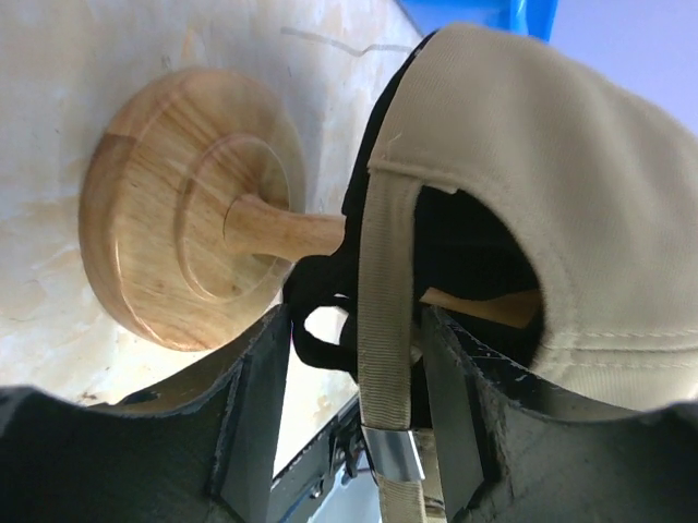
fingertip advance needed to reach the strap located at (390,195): 1.8 cm
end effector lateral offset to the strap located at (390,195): 1.0 cm right
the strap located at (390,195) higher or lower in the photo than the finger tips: higher
